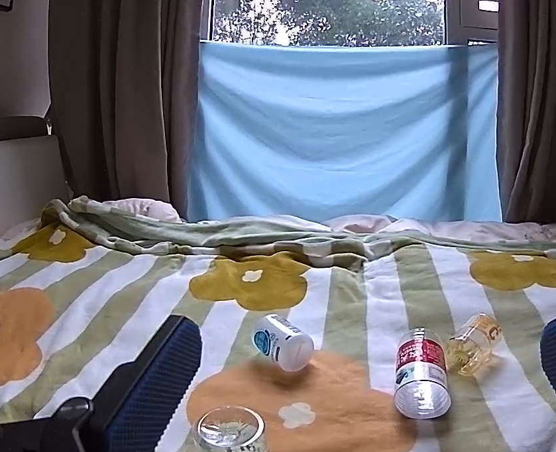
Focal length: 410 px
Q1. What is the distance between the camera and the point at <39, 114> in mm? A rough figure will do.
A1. 1293

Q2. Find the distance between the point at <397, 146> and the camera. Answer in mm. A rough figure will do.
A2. 1302

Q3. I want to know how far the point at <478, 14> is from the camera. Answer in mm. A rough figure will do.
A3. 1146

